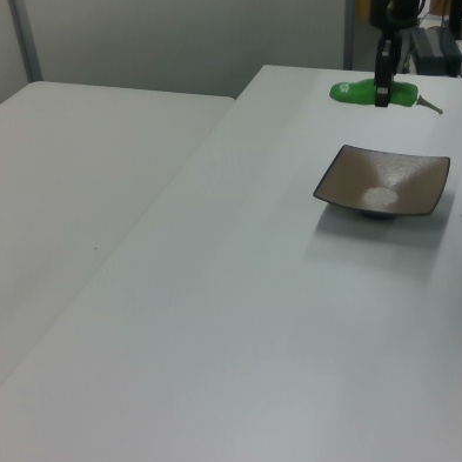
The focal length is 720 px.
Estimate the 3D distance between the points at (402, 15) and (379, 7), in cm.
3.8
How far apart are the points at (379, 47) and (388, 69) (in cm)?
4.9
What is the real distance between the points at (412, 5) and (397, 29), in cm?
4.0
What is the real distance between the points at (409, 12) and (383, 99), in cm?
14.2
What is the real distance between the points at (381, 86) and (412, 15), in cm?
11.7
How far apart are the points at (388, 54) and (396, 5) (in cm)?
7.3
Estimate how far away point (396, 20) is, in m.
1.096
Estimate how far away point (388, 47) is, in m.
1.110
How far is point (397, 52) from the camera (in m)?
1.135
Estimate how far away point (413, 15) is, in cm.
110.0
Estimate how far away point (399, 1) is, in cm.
108.0
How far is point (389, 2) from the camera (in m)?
1.087
